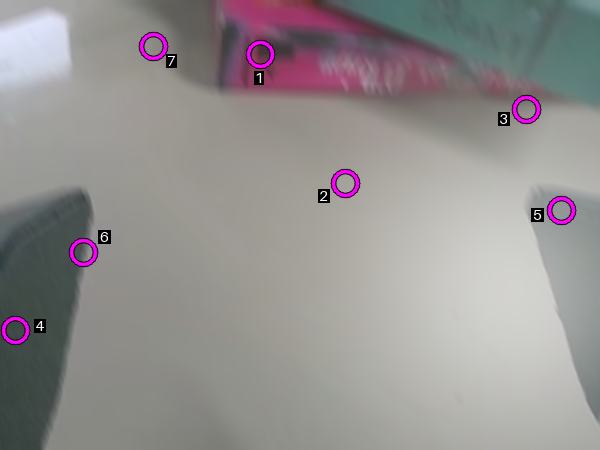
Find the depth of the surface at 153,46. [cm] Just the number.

25.0

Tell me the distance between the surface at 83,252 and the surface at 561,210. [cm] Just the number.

7.2

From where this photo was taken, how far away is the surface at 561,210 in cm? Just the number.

9.8

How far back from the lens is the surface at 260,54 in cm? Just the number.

23.0

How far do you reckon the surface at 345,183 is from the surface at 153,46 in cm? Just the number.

9.9

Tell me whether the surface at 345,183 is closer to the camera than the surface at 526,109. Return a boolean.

True

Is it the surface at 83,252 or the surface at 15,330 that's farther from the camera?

surface at 83,252

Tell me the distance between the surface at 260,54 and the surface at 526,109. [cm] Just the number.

11.0

